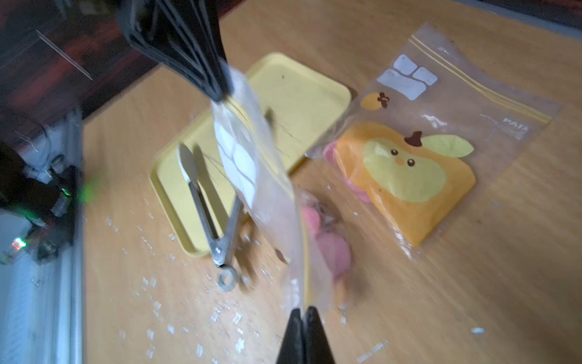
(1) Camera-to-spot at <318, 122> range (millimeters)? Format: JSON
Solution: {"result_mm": 346}
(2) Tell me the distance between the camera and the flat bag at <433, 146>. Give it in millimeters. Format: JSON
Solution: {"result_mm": 247}
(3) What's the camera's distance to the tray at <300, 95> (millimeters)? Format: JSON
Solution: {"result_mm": 387}
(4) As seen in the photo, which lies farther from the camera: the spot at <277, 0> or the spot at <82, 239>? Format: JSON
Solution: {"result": "spot at <277, 0>"}
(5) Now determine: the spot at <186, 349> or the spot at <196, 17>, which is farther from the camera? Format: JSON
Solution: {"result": "spot at <186, 349>"}
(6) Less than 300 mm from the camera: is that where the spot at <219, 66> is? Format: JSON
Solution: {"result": true}
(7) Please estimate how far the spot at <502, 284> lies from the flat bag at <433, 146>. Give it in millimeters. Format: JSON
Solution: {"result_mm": 129}
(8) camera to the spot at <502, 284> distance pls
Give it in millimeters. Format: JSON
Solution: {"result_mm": 193}
